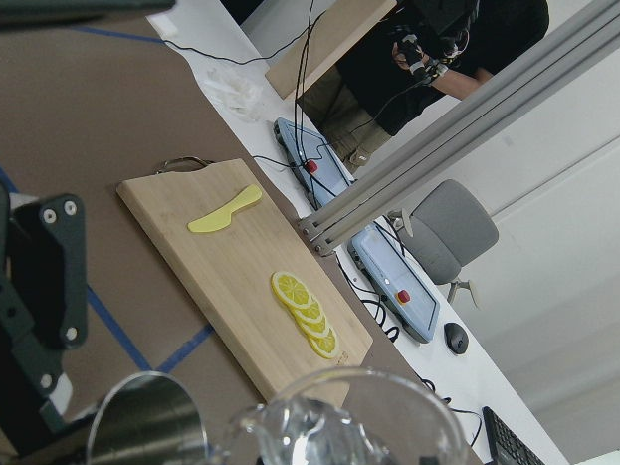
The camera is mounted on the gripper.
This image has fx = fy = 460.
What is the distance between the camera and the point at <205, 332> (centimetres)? 45.4 centimetres
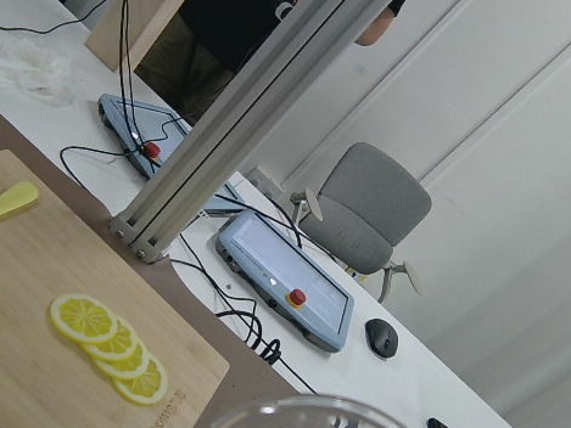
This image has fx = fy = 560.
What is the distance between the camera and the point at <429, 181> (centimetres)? 245.6 centimetres
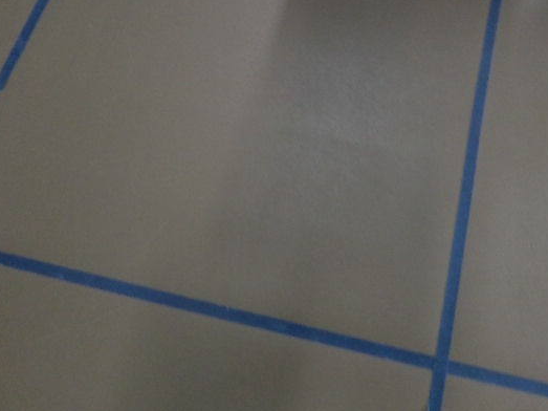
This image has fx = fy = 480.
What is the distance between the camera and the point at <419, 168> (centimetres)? 39.4 centimetres
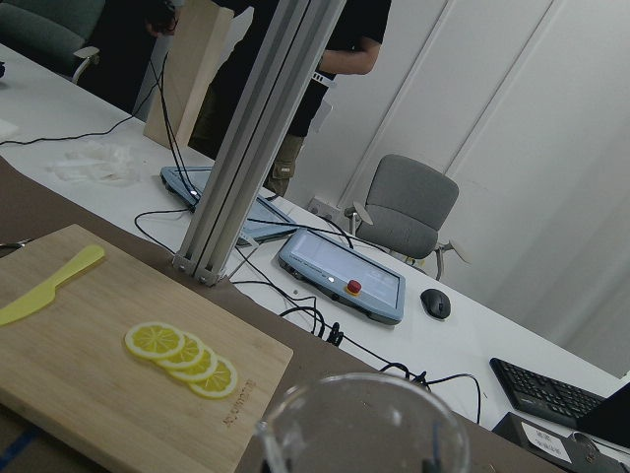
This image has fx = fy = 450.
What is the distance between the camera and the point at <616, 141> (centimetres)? 218.8 centimetres
